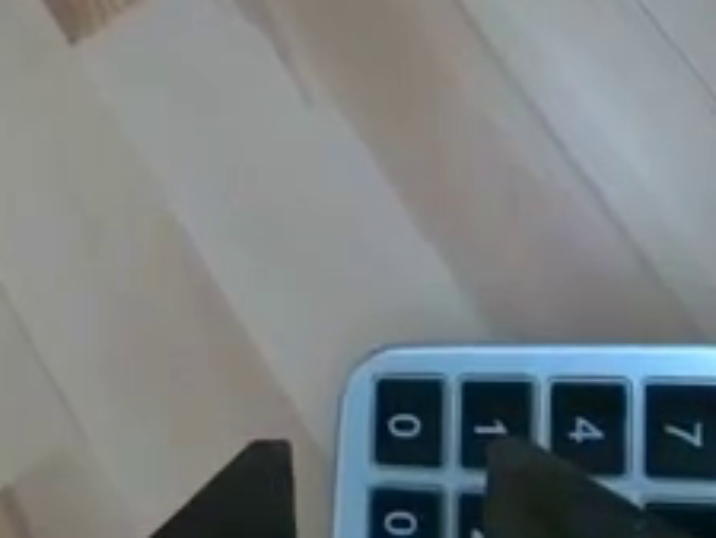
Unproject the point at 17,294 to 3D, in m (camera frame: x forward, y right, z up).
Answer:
(0.235, -0.080, -0.006)

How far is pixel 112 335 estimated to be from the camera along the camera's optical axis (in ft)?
0.758

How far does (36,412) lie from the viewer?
23.0 cm

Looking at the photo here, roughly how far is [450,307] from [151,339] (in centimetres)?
6.7

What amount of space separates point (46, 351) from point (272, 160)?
0.222 feet

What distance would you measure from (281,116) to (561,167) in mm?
63

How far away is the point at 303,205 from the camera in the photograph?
0.758 feet

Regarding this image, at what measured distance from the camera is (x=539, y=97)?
0.751ft

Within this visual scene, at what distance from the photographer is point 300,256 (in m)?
0.229

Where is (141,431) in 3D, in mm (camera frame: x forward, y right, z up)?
(227, -49, -36)

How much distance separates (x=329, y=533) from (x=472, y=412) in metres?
0.043

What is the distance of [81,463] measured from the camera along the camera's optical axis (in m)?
0.227

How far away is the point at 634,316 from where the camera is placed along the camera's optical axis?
0.218 meters

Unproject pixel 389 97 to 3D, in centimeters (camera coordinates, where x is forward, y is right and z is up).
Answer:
(23.3, 0.6, 3.8)

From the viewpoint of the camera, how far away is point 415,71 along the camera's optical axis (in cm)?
23.3

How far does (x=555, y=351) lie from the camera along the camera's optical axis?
0.203m

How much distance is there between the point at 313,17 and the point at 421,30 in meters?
0.025
